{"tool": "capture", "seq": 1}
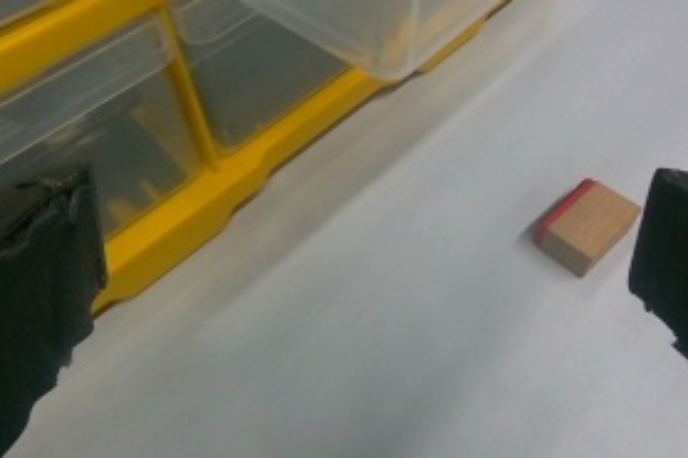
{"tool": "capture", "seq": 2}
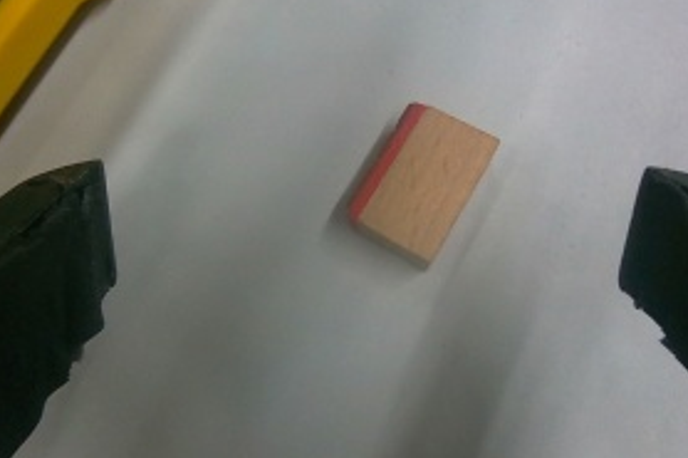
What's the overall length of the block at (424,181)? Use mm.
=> 35 mm
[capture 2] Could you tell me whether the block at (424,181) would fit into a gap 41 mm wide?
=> Yes
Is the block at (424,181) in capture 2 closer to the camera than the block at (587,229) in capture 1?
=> Yes
